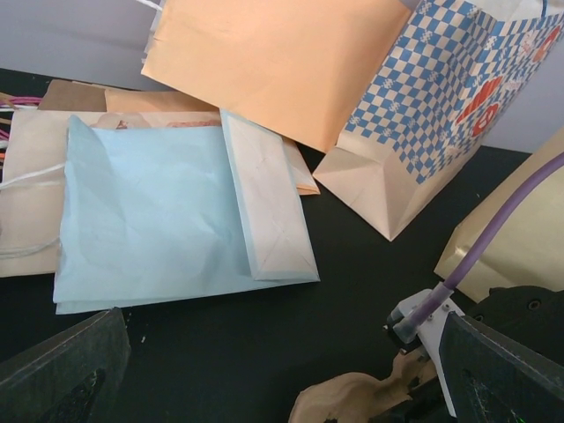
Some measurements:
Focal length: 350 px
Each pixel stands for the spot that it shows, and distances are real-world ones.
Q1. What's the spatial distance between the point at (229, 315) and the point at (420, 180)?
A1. My estimate is 10.4 inches.

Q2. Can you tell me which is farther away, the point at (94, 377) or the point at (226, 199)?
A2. The point at (226, 199), it's more distant.

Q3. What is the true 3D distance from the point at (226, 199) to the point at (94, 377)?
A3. I get 12.4 inches.

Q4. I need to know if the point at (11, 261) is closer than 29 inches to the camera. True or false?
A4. True

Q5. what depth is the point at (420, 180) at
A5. It's 15.8 inches away.

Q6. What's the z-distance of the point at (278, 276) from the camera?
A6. 13.9 inches.

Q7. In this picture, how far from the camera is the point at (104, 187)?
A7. Roughly 13.4 inches from the viewpoint.

